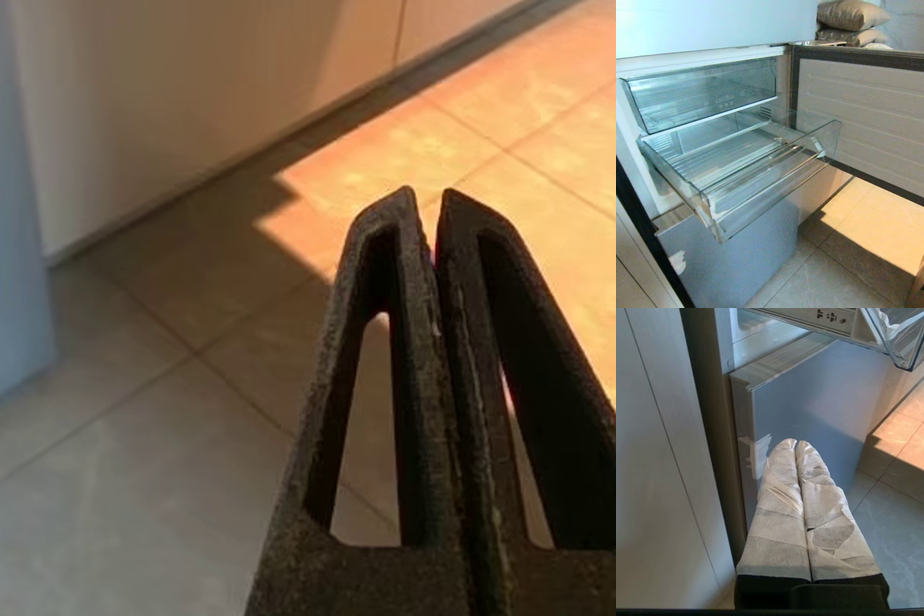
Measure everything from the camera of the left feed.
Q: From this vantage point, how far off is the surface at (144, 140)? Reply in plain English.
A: It's roughly 1.21m from the lens.
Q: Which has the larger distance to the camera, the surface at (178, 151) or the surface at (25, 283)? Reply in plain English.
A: My answer is the surface at (178, 151).
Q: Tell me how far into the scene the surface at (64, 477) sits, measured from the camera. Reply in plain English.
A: The depth is 1.13m.
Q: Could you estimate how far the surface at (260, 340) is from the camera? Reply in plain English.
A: 1.27m from the camera.
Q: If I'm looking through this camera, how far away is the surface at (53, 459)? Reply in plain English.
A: Around 1.15m.
